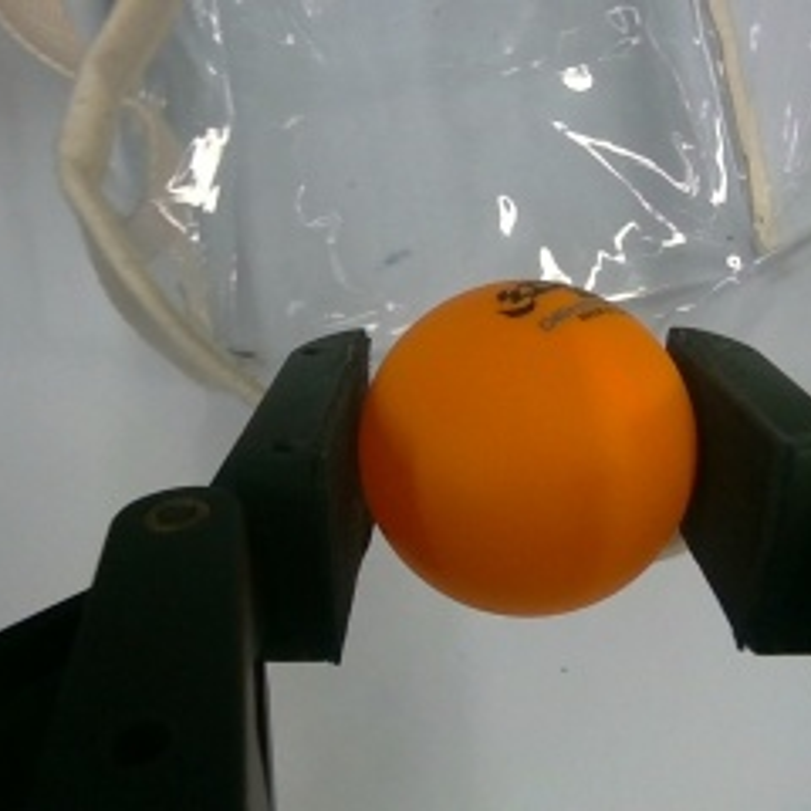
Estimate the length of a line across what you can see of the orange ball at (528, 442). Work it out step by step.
Real span ≈ 4.4 cm
Edge pixels: (528, 282), (528, 616)
Span in the image = 616 − 282 = 334 px
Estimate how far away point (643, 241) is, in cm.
31.6
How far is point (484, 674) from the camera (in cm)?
32.3
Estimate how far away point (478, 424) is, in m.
0.086
